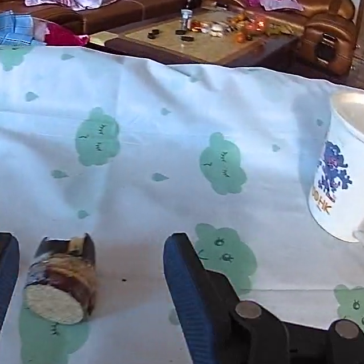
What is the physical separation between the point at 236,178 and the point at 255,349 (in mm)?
254

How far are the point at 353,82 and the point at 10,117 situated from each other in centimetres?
332.4

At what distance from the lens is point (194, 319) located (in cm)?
8.6

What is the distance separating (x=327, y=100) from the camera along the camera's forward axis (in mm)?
355

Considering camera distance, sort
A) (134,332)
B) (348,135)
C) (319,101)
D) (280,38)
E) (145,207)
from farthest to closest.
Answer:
1. (280,38)
2. (319,101)
3. (145,207)
4. (348,135)
5. (134,332)

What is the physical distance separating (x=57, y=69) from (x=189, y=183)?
182 mm

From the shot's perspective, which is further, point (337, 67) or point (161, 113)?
point (337, 67)

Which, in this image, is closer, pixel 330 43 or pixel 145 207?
pixel 145 207

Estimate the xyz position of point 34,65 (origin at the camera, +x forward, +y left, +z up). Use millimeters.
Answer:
(334, 153, 124)

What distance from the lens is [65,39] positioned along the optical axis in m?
1.44

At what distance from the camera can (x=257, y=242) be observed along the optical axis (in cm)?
25.9

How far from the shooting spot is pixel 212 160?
331 millimetres

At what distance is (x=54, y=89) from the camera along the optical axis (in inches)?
13.10

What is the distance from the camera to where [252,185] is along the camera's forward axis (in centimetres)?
31.3

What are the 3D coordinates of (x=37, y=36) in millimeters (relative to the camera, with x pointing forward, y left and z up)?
(1331, 606, 636)

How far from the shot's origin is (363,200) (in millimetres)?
243

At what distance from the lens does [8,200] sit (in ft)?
0.82

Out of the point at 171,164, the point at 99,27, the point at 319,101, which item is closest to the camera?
the point at 171,164

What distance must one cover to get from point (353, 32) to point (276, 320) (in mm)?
3426

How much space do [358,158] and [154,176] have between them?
0.17 meters

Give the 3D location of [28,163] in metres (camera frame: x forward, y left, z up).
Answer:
(0.282, 0.132, 0.015)

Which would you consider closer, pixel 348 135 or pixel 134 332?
pixel 134 332

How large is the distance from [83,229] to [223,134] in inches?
6.50
